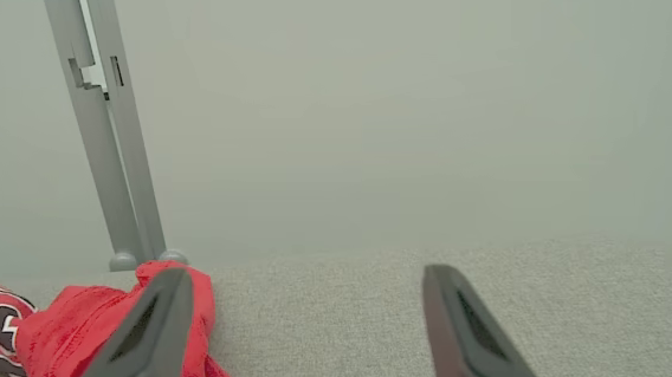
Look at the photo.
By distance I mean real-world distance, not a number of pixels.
The spot at <253, 188> from the spot at <179, 242>, distance? Tell me briefly.
I'd say 13.3 centimetres.
Compute the depth of the spot at <531, 265> in camera coordinates. Tell me briefly.
About 45.9 centimetres from the camera.
The spot at <179, 242> is how far from the camera? Tell me briefly.
Looks like 79.0 centimetres.
How far is the spot at <272, 7> from me, looking through this camera? Tell me briefly.
69.3 centimetres from the camera.
i need the depth for the spot at <69, 89>
Tell me briefly.
It's 71.1 centimetres away.
At what distance from the camera does the spot at <253, 188> appear? Tell me briefly.
It's 77.0 centimetres away.
Where along the depth axis is the spot at <626, 19>, counting from the camera? Tell me briefly.
Maybe 73.8 centimetres.
